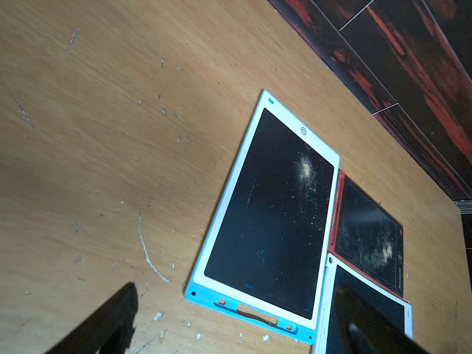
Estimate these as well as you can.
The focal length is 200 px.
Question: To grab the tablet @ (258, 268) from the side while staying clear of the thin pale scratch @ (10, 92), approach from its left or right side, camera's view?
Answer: Right

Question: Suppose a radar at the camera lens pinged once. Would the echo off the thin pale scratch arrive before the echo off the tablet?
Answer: Yes

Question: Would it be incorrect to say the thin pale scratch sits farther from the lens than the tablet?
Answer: Yes

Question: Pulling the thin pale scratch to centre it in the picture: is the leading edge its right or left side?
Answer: Right

